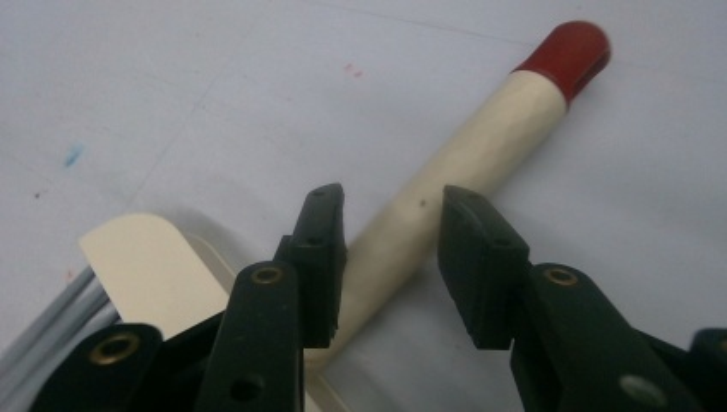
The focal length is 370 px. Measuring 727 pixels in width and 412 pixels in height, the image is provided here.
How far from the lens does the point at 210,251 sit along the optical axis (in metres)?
0.142

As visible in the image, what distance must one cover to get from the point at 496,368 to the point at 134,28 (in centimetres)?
23.9

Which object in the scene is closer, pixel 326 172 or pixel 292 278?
pixel 292 278

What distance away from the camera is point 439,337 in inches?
4.64

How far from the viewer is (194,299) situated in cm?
12.6

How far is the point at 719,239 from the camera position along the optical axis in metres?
0.114

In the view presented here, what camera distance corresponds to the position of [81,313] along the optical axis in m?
0.144

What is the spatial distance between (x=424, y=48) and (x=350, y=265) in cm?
10.1

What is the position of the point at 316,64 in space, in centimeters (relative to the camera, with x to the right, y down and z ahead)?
(-2.1, -6.4, 16.9)

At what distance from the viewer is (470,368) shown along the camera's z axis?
11.3 centimetres

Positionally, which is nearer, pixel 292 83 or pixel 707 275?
pixel 707 275

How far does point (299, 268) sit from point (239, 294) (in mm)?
14

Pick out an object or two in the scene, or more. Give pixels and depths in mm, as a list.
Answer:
- cream brush handle [480,162]: 106 mm

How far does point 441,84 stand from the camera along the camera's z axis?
6.02 inches

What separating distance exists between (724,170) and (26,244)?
269 mm

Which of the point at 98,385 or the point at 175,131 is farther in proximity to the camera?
the point at 175,131

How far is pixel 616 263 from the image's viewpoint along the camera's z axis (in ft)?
0.382

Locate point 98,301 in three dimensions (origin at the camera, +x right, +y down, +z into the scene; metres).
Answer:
(-0.103, 0.037, 0.145)
